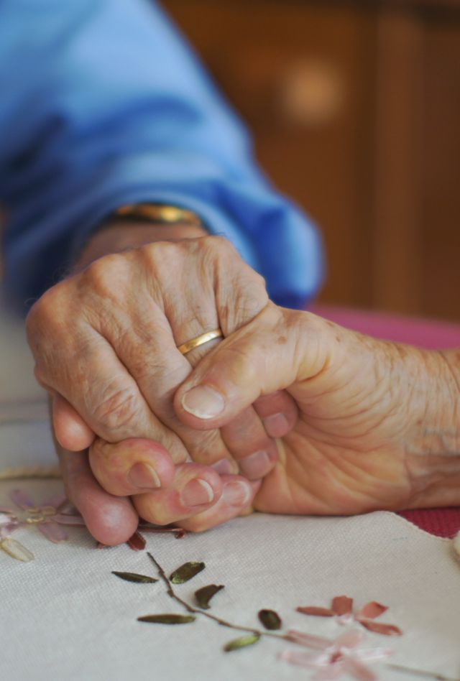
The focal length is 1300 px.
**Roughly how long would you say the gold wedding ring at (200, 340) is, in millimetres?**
Around 19 millimetres long.

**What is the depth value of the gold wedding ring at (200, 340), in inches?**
20.6 inches or so.

